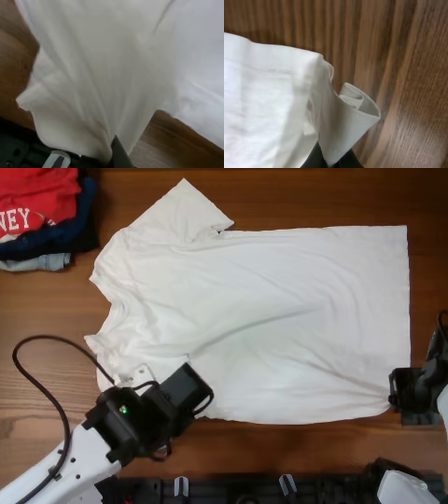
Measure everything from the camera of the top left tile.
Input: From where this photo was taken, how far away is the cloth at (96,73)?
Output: The camera is 20.8cm from the cloth at (96,73).
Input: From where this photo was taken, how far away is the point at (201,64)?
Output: The camera is 22.6cm from the point at (201,64).
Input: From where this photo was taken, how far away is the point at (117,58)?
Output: The camera is 20.8cm from the point at (117,58).
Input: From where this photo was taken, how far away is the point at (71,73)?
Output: The camera is 20.0cm from the point at (71,73).
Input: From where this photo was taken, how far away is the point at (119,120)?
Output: The camera is 22.3cm from the point at (119,120).
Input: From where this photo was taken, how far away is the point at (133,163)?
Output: The camera is 25.7cm from the point at (133,163).
